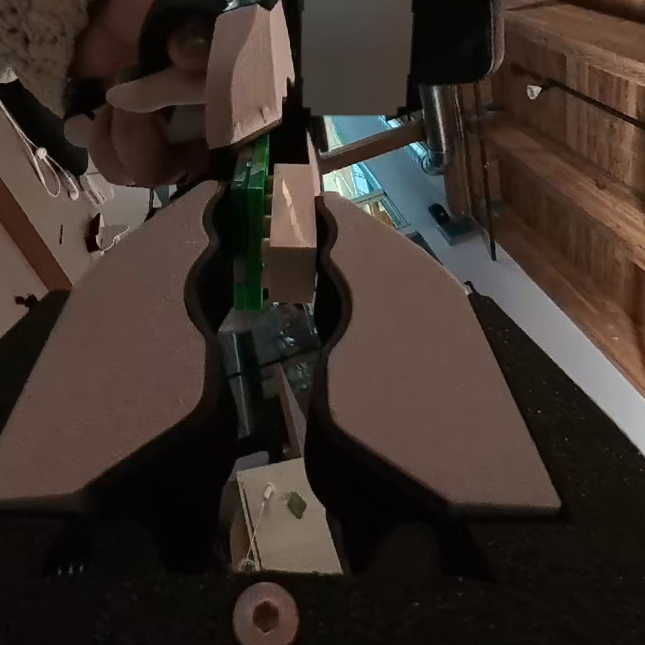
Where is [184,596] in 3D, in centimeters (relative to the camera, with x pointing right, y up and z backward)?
(-1.3, -2.5, -5.4)

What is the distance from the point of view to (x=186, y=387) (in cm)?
7.7

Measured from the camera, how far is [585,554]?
6.6 cm

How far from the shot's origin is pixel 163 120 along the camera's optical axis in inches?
7.97

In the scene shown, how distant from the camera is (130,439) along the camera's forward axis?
7.0 centimetres

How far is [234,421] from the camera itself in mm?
89

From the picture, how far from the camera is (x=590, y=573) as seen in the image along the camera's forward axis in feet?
0.21

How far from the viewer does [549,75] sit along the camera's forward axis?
14.616ft

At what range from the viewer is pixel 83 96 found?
212mm

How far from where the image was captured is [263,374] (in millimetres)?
4848

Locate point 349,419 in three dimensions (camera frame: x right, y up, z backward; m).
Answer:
(0.003, -0.012, -0.076)

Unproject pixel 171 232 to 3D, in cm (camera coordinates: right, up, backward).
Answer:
(-3.0, 1.8, -10.4)
